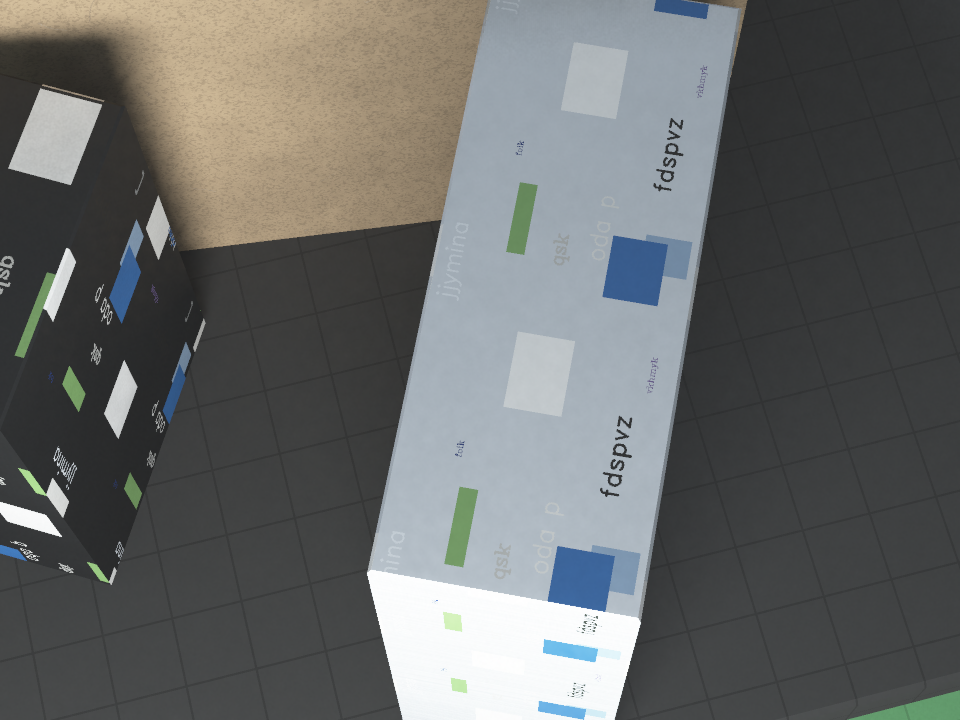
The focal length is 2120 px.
Estimate the camera's range to the point at (x=220, y=558). Answer in m. A rough figure will do. Number only.
Answer:
0.71
Could you estimate how far the point at (x=392, y=58) is from the camera (m)? A rough figure will do. Number only.
Answer:
0.64
Where along the depth axis is the point at (x=153, y=73), counting from the camera (m)? A rough figure will do. Number only.
Answer:
0.63
Work out how far the point at (x=531, y=673) is from the camera's viewpoint. Answer in m. A rough figure will do. Number only.
Answer:
0.57
Could you estimate how far the point at (x=222, y=153) is from the camera (m)? A rough figure will do. Number only.
Answer:
0.68
Depth of the point at (x=435, y=663) from the viewer (m)? A rough figure will do. Number only.
Answer:
0.58
Does the point at (x=535, y=531) lie beyond 1.1 meters of the camera? Return a boolean.
Answer:
false
